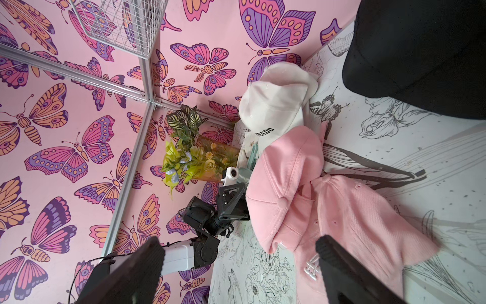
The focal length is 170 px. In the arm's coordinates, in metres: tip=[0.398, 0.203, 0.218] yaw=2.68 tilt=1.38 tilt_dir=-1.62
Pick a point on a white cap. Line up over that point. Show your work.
White cap: at (276, 97)
Spot straight below the gripper: (436, 266)
Error right in the image ≈ -0.058 m
Error up in the image ≈ 0.253 m
Image right, in the arm's axes = (cos(yaw), sin(yaw)) = (cos(2.68), sin(2.68)) = (-0.895, 0.445)
Image up, in the arm's axes = (-sin(yaw), cos(yaw)) = (-0.445, -0.895)
Move = error right × image right + error up × image up = -0.058 × (-0.895, 0.445) + 0.253 × (-0.445, -0.895) = (-0.061, -0.252) m
Target = tip + move = (0.398, 0.203) + (-0.061, -0.252) = (0.337, -0.049) m
Distance to move = √((-0.061)² + (-0.252)²) = 0.259 m
Lined up before moving (within 0.02 m)? 0.259 ≥ 0.02, so no
